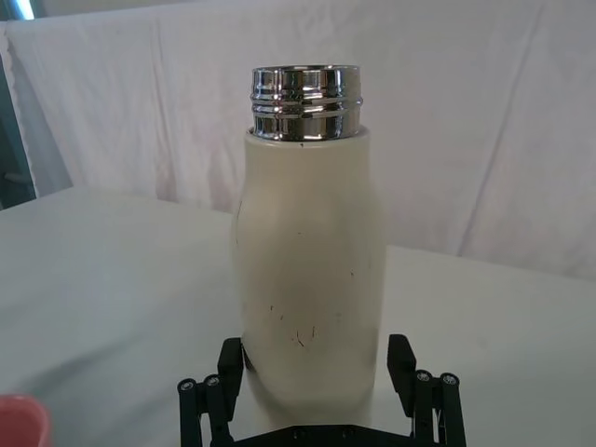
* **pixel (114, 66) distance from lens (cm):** 64
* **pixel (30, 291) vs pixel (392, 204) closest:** pixel (30, 291)
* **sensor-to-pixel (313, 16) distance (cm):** 47
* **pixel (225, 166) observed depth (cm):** 62
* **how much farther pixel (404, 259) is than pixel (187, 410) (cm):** 32
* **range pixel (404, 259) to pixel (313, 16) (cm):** 33
